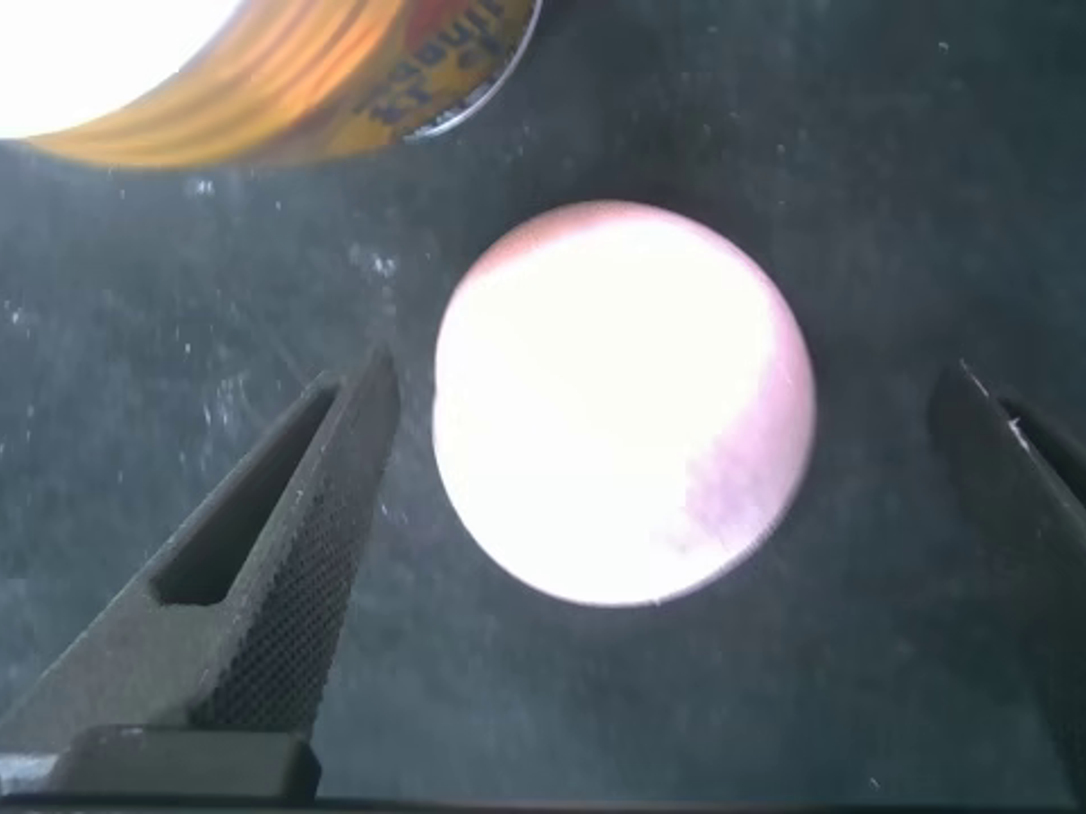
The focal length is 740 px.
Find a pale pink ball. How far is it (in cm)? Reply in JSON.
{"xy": [625, 405], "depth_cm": 10.8}
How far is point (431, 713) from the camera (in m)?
0.186
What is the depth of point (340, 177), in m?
0.139
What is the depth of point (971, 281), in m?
0.141
